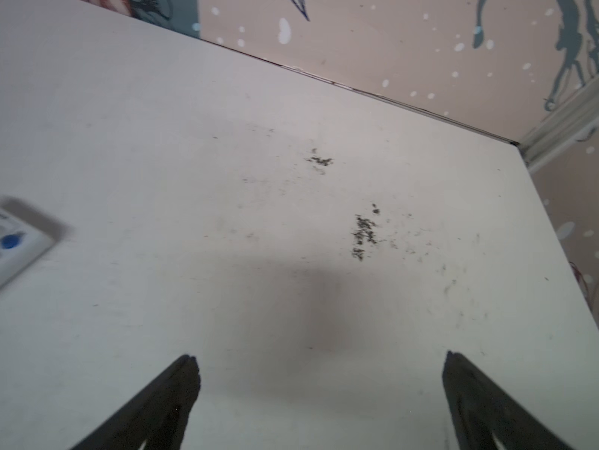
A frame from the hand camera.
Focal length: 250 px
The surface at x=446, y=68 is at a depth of 35 centimetres.
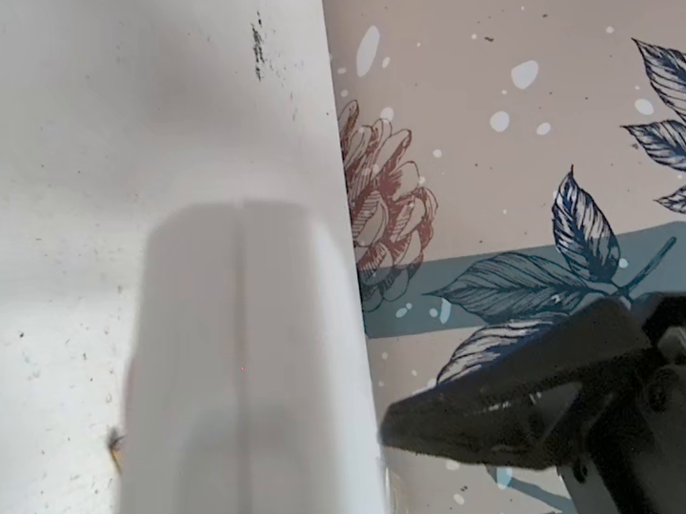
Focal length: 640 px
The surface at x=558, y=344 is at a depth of 20 centimetres.
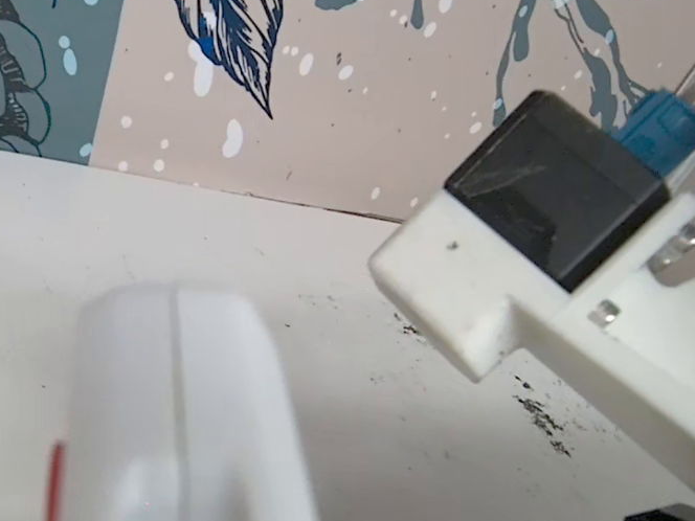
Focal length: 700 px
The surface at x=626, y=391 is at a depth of 14 centimetres.
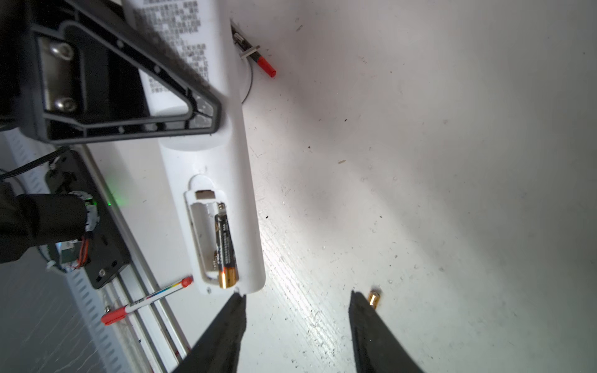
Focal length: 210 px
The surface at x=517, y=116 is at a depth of 19 centimetres.
